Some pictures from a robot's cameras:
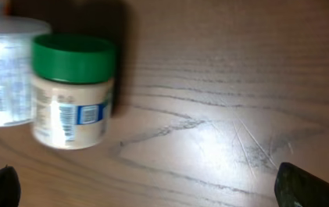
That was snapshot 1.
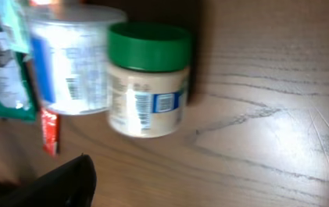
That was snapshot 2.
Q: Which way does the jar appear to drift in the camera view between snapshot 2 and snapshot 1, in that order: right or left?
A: left
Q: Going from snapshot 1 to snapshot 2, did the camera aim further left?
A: yes
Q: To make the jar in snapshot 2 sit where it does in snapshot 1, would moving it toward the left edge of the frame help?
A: yes
